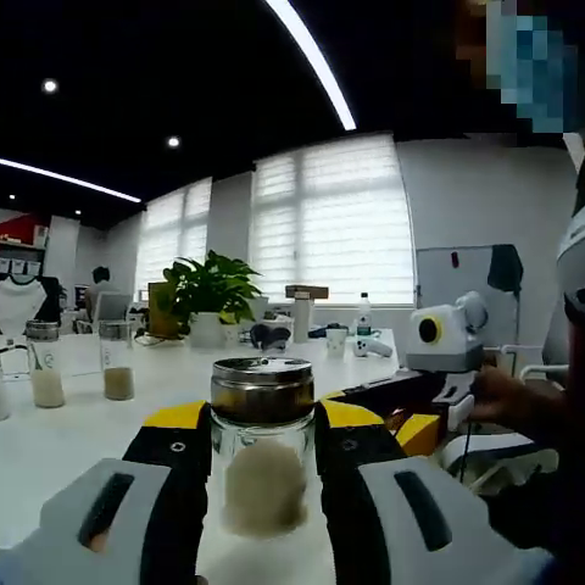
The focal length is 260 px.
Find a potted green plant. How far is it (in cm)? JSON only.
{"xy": [215, 289], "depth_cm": 91.2}
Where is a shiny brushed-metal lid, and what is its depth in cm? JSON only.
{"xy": [255, 390], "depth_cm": 8.8}
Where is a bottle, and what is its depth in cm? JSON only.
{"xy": [363, 310], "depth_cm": 104.8}
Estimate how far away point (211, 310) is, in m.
0.935
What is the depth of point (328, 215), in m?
2.412
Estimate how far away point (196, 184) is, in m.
3.385
